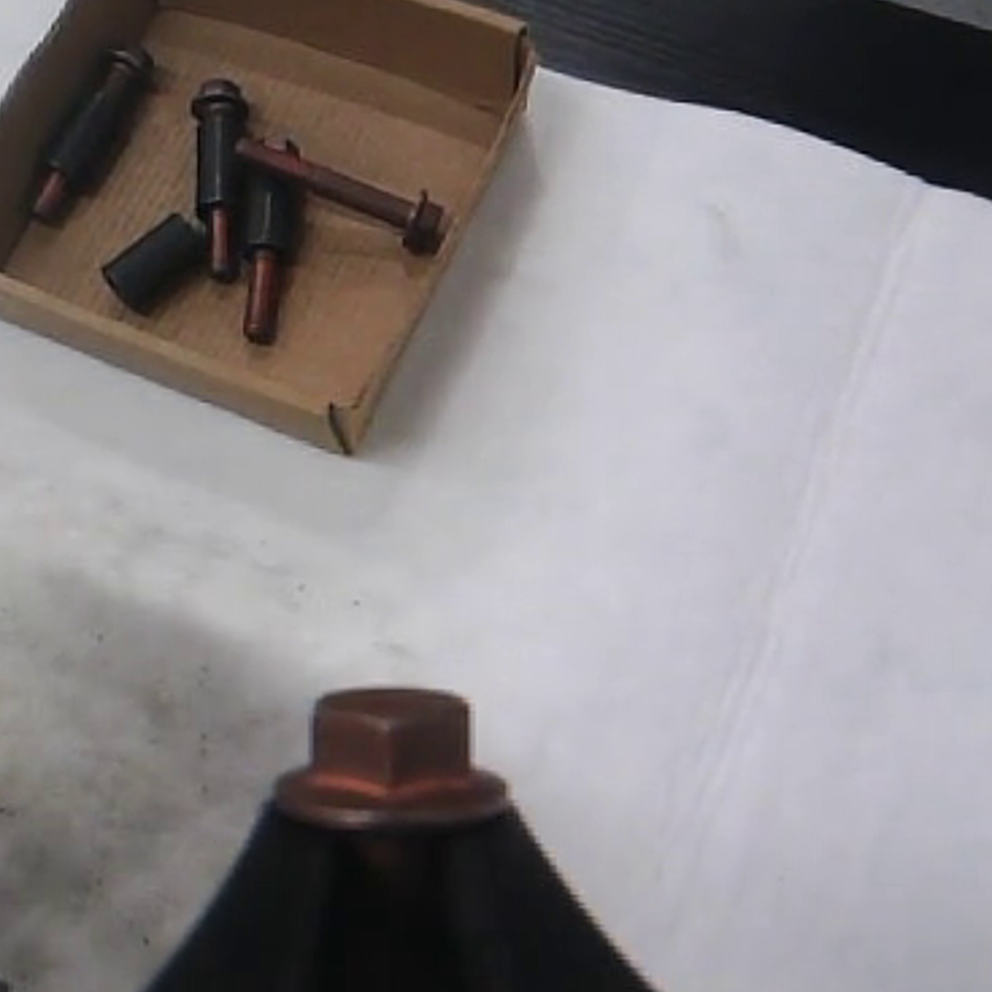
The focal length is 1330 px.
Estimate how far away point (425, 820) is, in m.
0.106
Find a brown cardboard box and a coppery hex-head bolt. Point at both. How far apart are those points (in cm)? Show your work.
Brown cardboard box: pixel (398, 85), depth ~ 48.8 cm
Coppery hex-head bolt: pixel (85, 144), depth ~ 47.8 cm
Difference in the image plane ~ 11.5 cm
Depth difference = 48.8 - 47.8 = 1.0 cm
Straight-line distance = sqrt(difference in the image plane**2 + depth difference**2) = sqrt(11.5**2 + 1.0**2) = 11.5 cm
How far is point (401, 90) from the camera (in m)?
0.487
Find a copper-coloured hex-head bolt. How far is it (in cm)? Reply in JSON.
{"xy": [393, 747], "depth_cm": 10.9}
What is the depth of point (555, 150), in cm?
47.7
